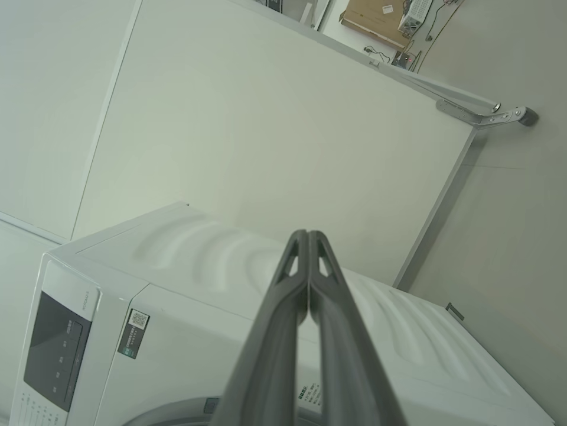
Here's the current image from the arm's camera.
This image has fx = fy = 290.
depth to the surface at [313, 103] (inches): 34.8
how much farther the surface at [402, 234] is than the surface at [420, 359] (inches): 18.3
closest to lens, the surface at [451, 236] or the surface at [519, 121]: surface at [519, 121]
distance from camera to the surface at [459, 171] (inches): 39.7
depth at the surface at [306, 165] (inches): 35.7
